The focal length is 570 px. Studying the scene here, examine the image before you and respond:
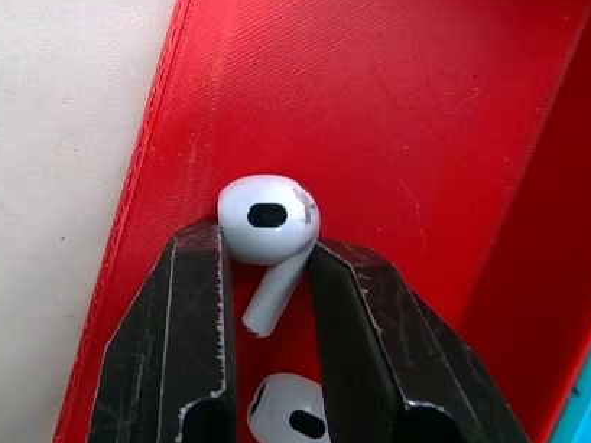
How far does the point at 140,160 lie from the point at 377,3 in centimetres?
5.2

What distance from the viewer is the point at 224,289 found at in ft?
0.26

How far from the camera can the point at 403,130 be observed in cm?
11.1

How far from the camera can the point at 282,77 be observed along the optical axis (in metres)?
0.10

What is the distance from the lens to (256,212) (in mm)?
93

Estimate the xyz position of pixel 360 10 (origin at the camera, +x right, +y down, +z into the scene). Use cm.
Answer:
(1.2, -3.8, 10.5)

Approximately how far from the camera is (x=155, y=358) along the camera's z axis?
0.06 metres

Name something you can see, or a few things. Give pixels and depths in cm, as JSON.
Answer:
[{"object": "tiny glossy white stemmed earbud", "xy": [266, 228], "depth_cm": 9.1}, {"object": "flat red tray", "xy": [382, 55], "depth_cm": 10.7}]

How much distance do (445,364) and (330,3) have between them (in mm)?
67

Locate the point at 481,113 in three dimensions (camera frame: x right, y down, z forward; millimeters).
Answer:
(36, -21, 114)

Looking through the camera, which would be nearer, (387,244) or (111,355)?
(111,355)

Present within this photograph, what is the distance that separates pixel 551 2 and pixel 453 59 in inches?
0.86

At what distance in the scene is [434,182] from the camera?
114 mm

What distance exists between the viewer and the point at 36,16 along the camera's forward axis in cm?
9.0

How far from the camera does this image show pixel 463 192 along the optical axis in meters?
0.12

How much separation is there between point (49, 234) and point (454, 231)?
7.7 cm

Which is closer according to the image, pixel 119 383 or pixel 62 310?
pixel 119 383
